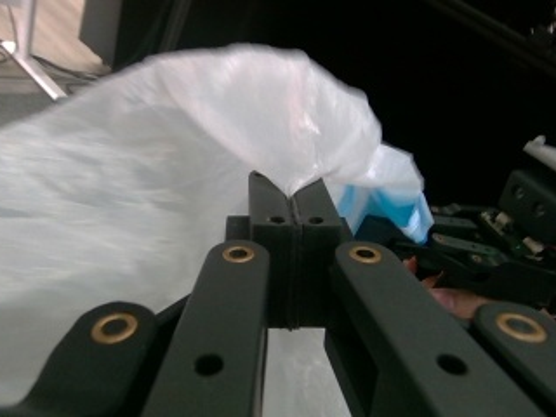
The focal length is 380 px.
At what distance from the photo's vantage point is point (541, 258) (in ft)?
0.76

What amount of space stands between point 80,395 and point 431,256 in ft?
0.72

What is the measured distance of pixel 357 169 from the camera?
13.3 cm

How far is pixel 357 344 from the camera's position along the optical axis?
0.251ft

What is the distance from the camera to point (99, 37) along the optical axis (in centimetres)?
172.7

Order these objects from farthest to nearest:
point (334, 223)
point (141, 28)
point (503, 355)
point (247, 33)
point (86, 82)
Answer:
1. point (86, 82)
2. point (141, 28)
3. point (247, 33)
4. point (334, 223)
5. point (503, 355)

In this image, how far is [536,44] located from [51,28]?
2.34m

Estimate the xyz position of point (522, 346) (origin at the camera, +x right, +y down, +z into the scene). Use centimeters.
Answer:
(3.5, 2.0, 5.6)

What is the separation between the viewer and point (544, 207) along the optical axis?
0.738 feet

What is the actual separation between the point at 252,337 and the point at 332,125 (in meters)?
0.09

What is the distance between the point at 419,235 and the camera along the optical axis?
232 mm

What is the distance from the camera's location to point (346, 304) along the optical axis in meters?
0.07

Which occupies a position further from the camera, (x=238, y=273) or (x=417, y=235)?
(x=417, y=235)

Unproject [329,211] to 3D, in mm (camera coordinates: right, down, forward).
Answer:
(13, 1, 95)

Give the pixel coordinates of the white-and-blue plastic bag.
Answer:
[106, 190]

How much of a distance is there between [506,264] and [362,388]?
19.1 cm

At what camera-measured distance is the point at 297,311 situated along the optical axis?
92 mm

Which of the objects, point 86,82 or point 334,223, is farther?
point 86,82
